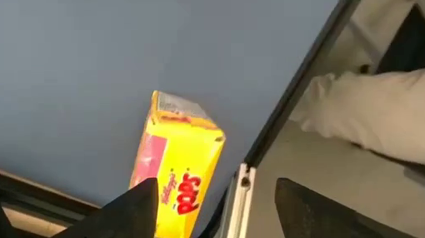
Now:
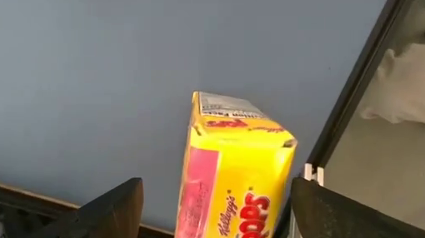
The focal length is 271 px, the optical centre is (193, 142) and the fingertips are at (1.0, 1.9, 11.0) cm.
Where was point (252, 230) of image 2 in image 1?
[186, 201]
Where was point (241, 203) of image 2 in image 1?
[179, 180]
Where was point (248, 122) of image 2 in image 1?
[192, 120]
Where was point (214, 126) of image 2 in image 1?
[166, 119]
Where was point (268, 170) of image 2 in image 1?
[202, 156]
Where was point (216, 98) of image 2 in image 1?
[172, 98]
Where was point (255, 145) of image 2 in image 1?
[195, 137]
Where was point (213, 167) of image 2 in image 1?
[162, 150]
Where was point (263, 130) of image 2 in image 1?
[203, 127]
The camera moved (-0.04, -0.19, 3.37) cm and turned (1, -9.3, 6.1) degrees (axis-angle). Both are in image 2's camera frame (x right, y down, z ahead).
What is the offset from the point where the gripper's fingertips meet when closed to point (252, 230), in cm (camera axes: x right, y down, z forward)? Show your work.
Same point in image 1: (186, 201)
Lens distortion: small
Corrected for the turn = (186, 201) rotated by (-1, 9.3, -6.1) degrees = (237, 205)
Parallax in y = 205 − 230 = -25 px
Pixels from centre = 205 − 142 = 63 px
Depth = (focal length × move down − pixels from centre × move ahead) / parallax = (271 × (-0.19) − 63 × 3.37) / (-25) = (-51.49 − 212.31) / (-25) = -263.8 / (-25) = 10.6 cm
Right of the camera = (x − centre x) × depth / focal length = (252 − 193) × 10.6 / 271 = 2.3 cm
Down from the camera = (y − centre y) × depth / focal length = (230 − 142) × 10.6 / 271 = 3.4 cm
From the fingertips = (right, down, depth) − fingertips = (2.3, 3.4, 10.6) − (1.0, 1.9, 11.0) = (1.3, 1.5, -0.4) cm
Is that point where the fingertips would close? maybe
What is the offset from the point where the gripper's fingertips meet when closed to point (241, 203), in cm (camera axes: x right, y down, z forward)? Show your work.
Same point in image 1: (179, 180)
Lens distortion: small
Corrected for the turn = (179, 180) rotated by (-1, 9.3, -6.1) degrees = (227, 184)
Parallax in y = 184 − 203 = -19 px
Pixels from centre = 184 − 142 = 42 px
Depth = (focal length × move down − pixels from centre × move ahead) / parallax = (271 × (-0.19) − 42 × 3.37) / (-19) = (-51.49 − 141.54) / (-19) = -193.03 / (-19) = 10.2 cm
Right of the camera = (x − centre x) × depth / focal length = (241 − 193) × 10.2 / 271 = 1.8 cm
Down from the camera = (y − centre y) × depth / focal length = (203 − 142) × 10.2 / 271 = 2.3 cm
From the fingertips = (right, down, depth) − fingertips = (1.8, 2.3, 10.2) − (1.0, 1.9, 11.0) = (0.8, 0.4, -0.8) cm
Is that point where the fingertips would close? yes
